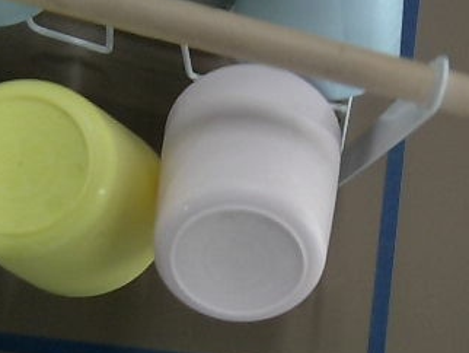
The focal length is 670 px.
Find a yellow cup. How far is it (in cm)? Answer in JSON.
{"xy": [45, 184], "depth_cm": 20.6}
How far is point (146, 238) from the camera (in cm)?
24.4
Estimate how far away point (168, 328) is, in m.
0.362
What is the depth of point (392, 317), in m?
0.379
